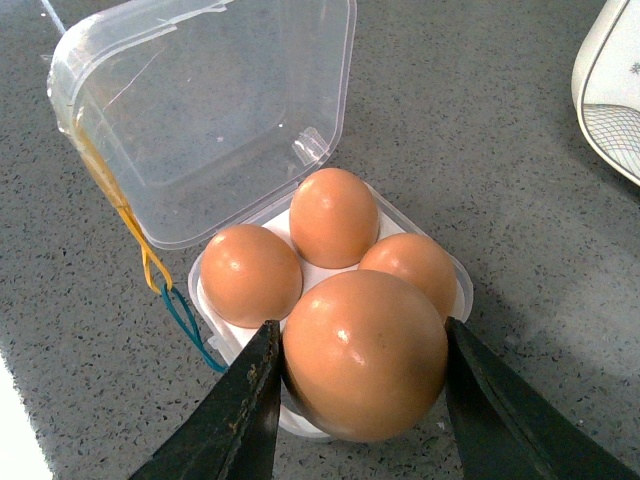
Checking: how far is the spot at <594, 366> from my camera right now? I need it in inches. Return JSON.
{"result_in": 7.2}
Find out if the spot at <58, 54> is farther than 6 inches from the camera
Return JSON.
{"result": false}
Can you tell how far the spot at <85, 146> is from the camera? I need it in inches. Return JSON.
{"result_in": 4.4}
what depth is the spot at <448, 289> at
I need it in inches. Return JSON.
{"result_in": 6.0}
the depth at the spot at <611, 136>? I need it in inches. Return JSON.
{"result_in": 8.4}
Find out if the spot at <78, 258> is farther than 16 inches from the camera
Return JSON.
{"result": false}
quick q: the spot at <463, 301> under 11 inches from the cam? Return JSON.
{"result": true}
